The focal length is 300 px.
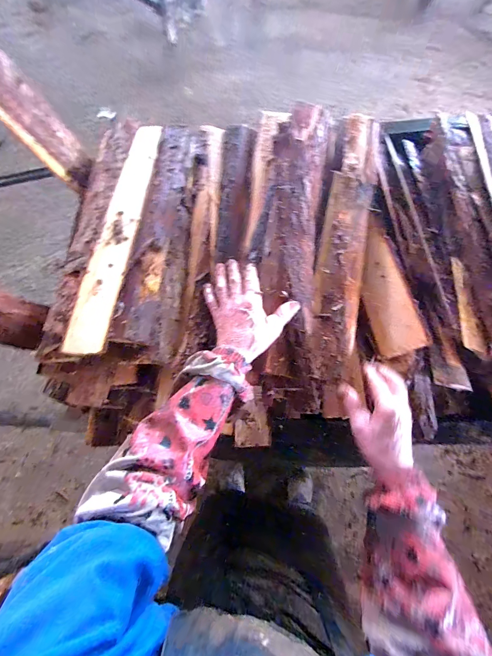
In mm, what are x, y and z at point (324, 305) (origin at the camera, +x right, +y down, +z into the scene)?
(125, -36, 486)

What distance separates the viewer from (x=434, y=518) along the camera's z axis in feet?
1.137

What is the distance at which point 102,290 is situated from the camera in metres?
0.465

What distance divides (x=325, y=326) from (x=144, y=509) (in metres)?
0.337

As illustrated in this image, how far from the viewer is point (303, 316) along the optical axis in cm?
47.0

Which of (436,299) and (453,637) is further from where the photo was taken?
(436,299)

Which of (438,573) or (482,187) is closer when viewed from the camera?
(438,573)

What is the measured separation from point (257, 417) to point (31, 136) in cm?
62.5

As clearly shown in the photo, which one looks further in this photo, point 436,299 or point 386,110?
point 386,110

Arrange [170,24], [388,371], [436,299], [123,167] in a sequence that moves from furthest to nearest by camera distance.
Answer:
[170,24] > [123,167] > [436,299] > [388,371]

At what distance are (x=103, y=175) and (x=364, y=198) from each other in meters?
0.489

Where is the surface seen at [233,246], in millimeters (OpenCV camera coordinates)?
(-22, -140, 518)

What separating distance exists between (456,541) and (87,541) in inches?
68.23

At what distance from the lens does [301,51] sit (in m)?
2.055

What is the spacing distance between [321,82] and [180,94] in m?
0.930

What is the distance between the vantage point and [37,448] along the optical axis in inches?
51.61

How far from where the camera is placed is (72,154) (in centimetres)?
59.8

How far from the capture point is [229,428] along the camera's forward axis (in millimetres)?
540

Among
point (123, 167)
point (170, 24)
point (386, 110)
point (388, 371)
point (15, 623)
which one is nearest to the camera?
point (15, 623)

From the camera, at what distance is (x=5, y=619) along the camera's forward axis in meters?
0.209

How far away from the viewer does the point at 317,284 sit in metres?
0.495

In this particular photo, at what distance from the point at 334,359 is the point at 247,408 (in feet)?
0.646

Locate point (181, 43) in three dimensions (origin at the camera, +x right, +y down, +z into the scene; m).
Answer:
(-0.421, -1.855, 1.977)
